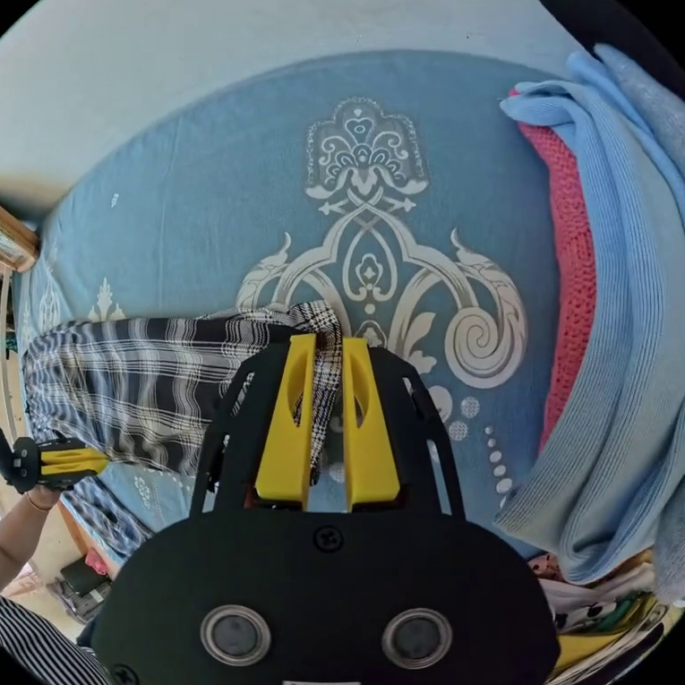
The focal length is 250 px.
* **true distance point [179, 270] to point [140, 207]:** 16.1 centimeters.
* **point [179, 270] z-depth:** 25.6 centimeters.
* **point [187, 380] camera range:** 25.3 centimeters.
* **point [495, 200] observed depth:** 19.1 centimeters.
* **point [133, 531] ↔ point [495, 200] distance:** 77.7 centimeters.
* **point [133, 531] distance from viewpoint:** 31.3 centimeters.
